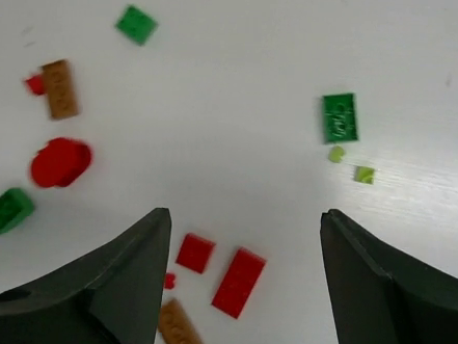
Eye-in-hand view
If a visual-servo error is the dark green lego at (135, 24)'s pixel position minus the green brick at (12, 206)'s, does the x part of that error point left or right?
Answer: right
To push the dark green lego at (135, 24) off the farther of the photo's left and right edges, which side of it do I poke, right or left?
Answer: left
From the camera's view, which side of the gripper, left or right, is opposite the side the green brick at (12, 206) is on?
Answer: right
